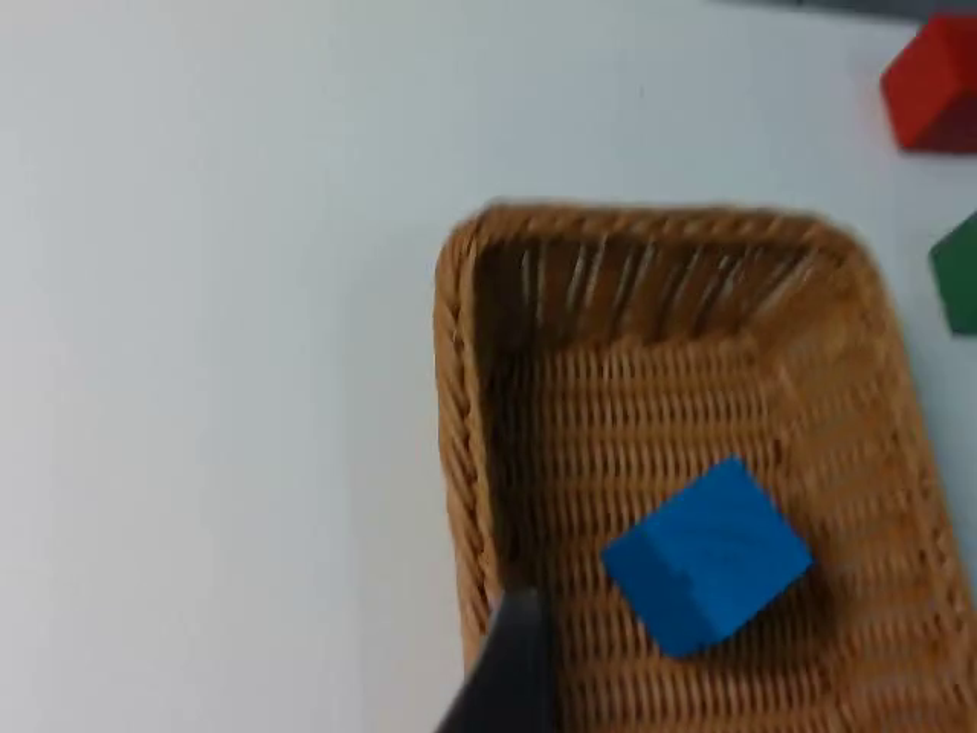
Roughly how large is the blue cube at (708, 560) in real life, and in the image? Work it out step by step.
Physical size ≈ 7.1 cm
Edges: (636, 615), (776, 509)
Size in pixels = √((776 − 636)² + (615 − 509)²) = 176 px
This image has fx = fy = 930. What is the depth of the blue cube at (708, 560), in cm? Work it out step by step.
Depth = focal length × physical size ÷ size in pixels = 930 × 7.1 ÷ 176 = 37.5 cm
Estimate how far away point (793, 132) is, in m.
0.517
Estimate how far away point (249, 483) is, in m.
0.382
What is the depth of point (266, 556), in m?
0.374
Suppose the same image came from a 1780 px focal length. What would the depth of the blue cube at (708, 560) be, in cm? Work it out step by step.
Depth = focal length × physical size ÷ size in pixels = 1780 × 7.1 ÷ 176 = 71.8 cm
